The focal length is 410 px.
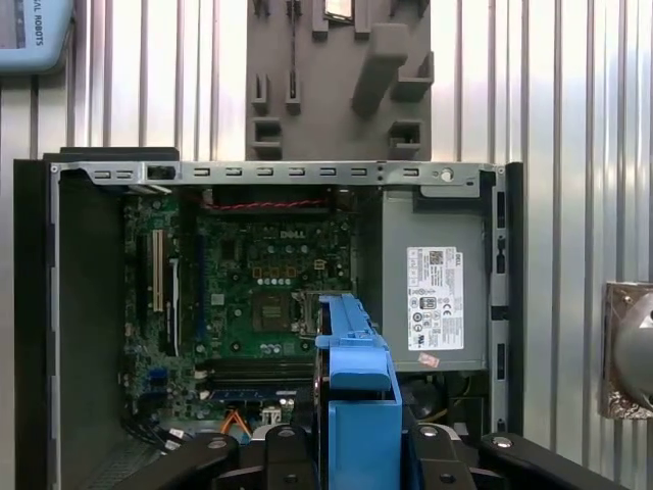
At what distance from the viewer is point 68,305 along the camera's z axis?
11.83 inches

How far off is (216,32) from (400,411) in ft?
1.552

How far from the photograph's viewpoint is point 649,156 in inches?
18.90

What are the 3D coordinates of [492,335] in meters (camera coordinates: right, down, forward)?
(0.124, 0.063, 0.297)

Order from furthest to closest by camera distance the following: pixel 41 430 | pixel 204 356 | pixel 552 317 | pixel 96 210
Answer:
pixel 552 317 → pixel 204 356 → pixel 96 210 → pixel 41 430

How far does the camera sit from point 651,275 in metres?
0.479

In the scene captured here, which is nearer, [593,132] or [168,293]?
[168,293]

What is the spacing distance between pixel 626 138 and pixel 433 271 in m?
0.362

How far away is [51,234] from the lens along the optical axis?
0.281 meters

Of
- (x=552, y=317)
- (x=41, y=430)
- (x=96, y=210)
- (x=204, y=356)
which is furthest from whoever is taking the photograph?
(x=552, y=317)

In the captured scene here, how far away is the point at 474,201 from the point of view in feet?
0.984

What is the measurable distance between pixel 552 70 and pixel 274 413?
0.502 metres

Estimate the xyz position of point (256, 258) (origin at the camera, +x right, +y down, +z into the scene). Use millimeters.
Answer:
(-73, 10, 438)

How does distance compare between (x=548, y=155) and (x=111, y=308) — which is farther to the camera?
(x=548, y=155)

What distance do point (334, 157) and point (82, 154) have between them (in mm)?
250

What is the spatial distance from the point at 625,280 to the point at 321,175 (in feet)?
1.373

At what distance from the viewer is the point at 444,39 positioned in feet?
1.537

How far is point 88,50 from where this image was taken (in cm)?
45.1

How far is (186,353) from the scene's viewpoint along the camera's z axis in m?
0.434

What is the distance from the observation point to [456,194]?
293 mm

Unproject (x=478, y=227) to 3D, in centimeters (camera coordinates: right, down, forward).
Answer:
(11.6, -1.7, 30.6)

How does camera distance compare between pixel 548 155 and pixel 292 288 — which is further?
pixel 548 155

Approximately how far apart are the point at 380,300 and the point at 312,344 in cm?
15.5
